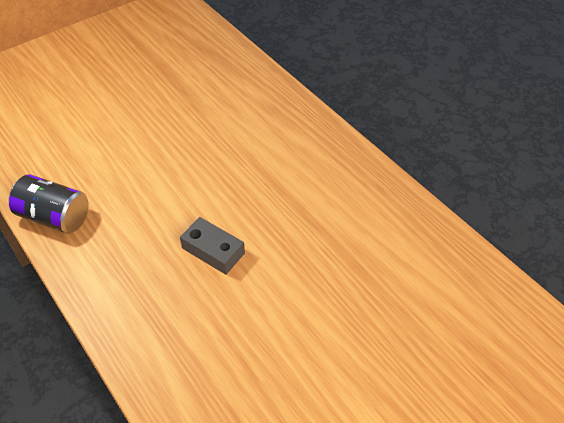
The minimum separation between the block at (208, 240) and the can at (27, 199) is 17.9 cm.
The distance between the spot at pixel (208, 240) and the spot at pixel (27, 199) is 30.5 cm.
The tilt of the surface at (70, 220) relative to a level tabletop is 90 deg.
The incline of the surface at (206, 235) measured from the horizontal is 1 deg.
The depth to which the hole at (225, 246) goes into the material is 1.7 cm.
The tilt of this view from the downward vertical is 38 deg.
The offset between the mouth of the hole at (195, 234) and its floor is 2.2 cm.
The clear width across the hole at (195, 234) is 2.0 cm.
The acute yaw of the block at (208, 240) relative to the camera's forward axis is 56 deg.
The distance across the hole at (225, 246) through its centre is 1.7 cm.
